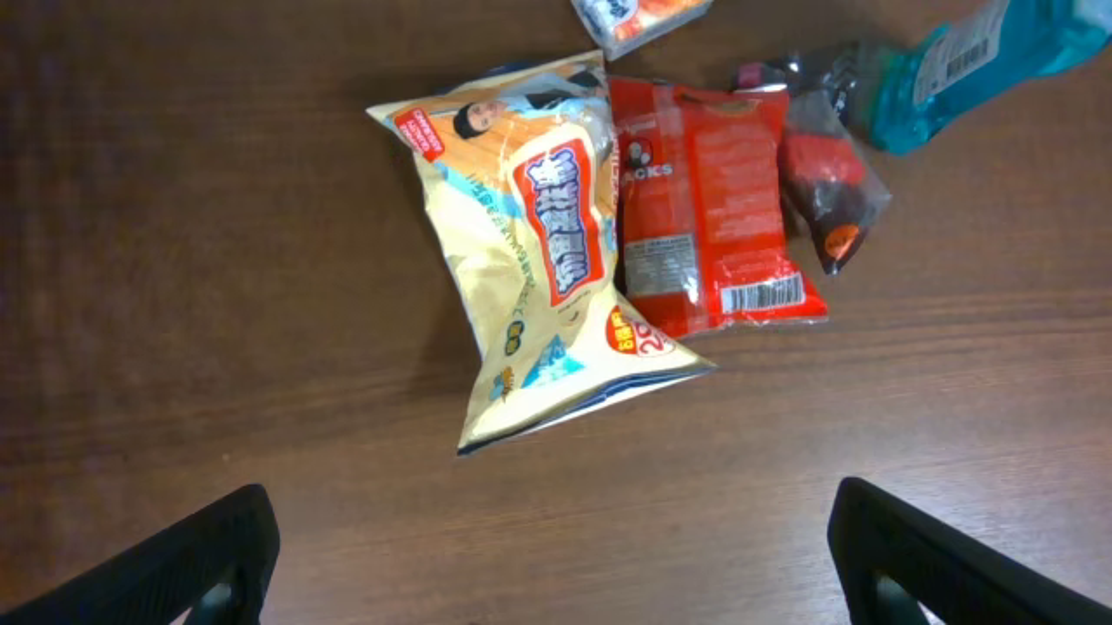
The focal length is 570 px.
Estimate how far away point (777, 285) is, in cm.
29.6
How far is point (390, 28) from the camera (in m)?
0.34
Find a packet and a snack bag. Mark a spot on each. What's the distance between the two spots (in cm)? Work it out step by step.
Packet: at (622, 26), depth: about 32.7 cm
Snack bag: at (508, 138), depth: about 28.4 cm
Gap across the image: about 10.1 cm
Depth gap = 32.7 - 28.4 = 4.3 cm
Total distance = sqrt(gap across the image^2 + depth gap^2) = sqrt(10.1^2 + 4.3^2) = 11.0 cm
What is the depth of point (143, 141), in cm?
31.6
